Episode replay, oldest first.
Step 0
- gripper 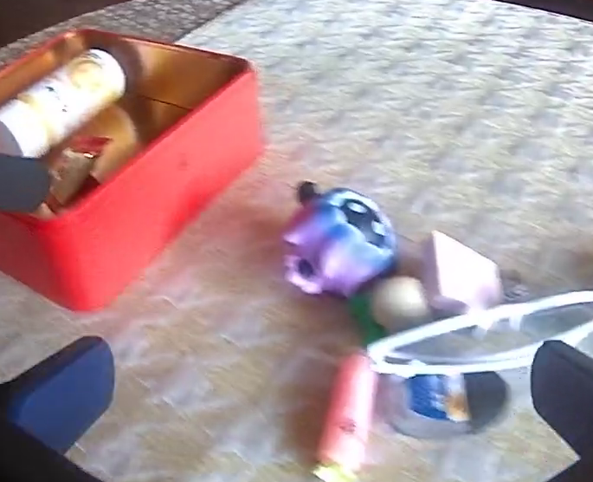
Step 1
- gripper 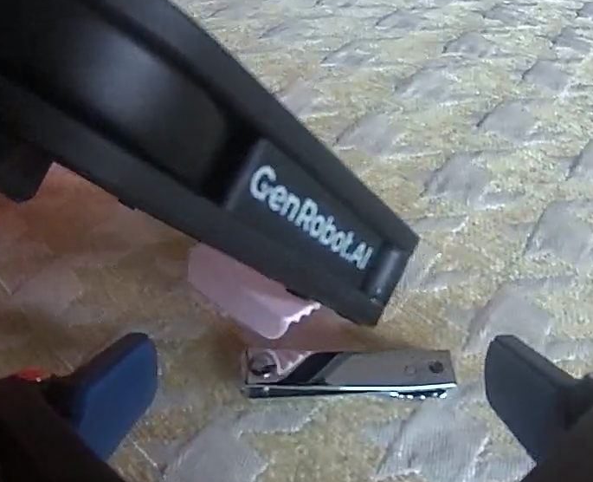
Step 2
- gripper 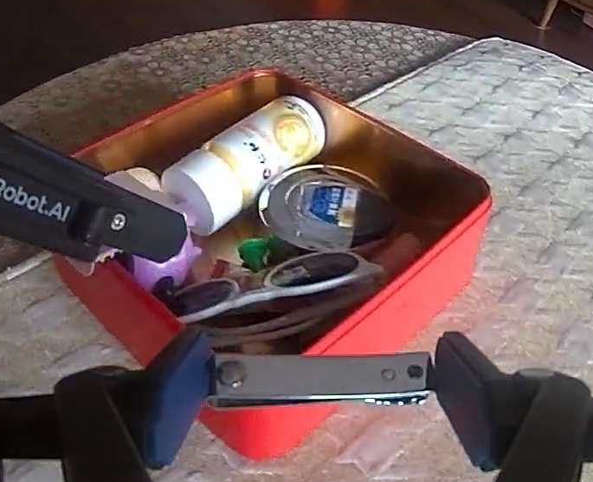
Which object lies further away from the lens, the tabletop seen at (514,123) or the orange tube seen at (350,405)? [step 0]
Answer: The tabletop.
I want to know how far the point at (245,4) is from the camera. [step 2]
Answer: ~1.857m.
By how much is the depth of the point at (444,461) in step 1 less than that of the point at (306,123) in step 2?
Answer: 0.243m.
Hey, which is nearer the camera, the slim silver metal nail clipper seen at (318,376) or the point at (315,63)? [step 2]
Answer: The slim silver metal nail clipper seen at (318,376).
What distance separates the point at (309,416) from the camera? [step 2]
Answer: ~0.282m.
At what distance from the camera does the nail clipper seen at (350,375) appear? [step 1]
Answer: ~0.169m.
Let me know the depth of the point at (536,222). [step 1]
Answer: ~0.213m.
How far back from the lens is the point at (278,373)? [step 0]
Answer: ~0.298m.
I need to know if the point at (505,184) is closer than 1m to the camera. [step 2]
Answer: Yes.
